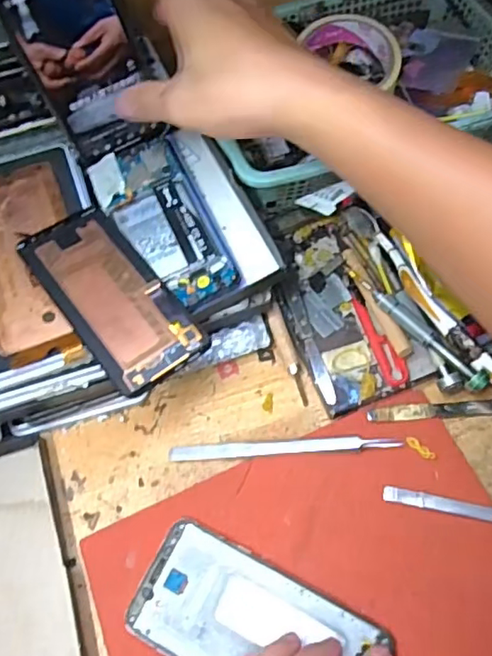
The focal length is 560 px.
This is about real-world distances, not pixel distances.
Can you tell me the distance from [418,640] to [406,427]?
127 mm

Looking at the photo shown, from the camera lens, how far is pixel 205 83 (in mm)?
295

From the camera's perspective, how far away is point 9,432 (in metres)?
0.403

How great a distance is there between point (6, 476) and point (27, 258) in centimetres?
15.3

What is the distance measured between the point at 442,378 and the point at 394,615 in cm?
15.2

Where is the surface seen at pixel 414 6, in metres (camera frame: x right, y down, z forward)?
(0.161, -0.307, 0.522)

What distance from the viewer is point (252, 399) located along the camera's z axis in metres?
0.416

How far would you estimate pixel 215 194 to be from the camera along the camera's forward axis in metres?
0.433

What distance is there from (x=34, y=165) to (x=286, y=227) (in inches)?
8.01

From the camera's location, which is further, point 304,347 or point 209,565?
point 304,347

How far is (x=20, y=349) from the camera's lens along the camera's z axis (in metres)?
0.370

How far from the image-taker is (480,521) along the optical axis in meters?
0.365

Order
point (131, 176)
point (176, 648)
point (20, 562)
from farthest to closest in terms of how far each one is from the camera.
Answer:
point (131, 176) → point (20, 562) → point (176, 648)

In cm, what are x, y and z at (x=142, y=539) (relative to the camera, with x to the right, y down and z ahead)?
(-6.8, 13.8, 37.5)

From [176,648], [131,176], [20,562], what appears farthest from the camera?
[131,176]

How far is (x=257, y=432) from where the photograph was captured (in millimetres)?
406

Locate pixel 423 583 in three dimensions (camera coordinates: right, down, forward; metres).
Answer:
(0.108, 0.155, 0.351)

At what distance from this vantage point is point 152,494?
1.285 ft

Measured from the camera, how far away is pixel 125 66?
1.283ft

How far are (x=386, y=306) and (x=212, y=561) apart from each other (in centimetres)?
20.8

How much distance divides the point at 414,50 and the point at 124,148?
0.276 m

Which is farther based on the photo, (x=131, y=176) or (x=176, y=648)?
(x=131, y=176)
